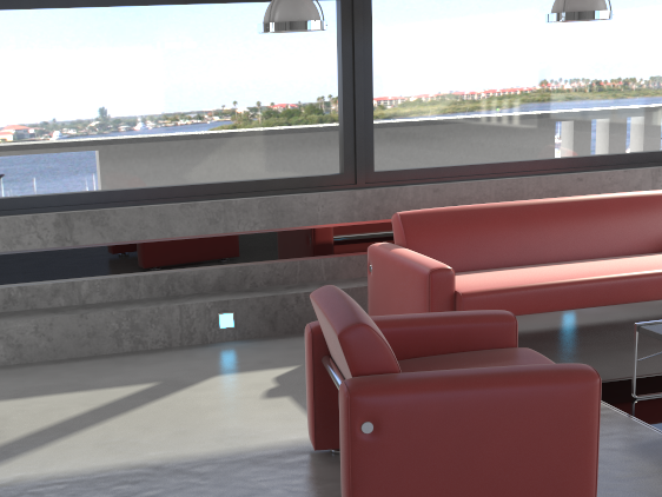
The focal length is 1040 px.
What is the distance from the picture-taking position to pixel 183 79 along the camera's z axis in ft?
24.5

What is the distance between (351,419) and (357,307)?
57 centimetres

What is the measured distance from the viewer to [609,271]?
6.87 metres

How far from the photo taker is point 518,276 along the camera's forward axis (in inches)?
268

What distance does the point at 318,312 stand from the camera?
15.7 ft

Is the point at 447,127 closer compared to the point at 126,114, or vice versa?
the point at 126,114

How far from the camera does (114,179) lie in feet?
24.4

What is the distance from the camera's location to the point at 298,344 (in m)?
7.27

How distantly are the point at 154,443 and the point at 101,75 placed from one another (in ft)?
9.89

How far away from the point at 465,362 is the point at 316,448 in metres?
0.85

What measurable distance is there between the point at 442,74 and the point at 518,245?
5.11 ft

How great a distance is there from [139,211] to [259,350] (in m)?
1.32

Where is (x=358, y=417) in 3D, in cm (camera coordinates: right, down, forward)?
(11, 66, 407)

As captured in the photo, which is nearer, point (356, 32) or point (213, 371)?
point (213, 371)

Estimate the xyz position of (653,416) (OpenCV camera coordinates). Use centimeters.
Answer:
(171, 90, 568)

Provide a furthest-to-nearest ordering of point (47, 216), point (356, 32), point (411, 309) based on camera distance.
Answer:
point (356, 32)
point (47, 216)
point (411, 309)

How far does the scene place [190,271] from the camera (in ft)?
24.8

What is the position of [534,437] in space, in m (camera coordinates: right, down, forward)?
(0.81, 0.75, 4.20)

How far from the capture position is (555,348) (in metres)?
7.04

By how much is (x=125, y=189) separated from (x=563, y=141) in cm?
352

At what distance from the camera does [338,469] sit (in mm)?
4986

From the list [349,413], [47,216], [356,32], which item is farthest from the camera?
[356,32]

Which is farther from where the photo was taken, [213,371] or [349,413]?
[213,371]
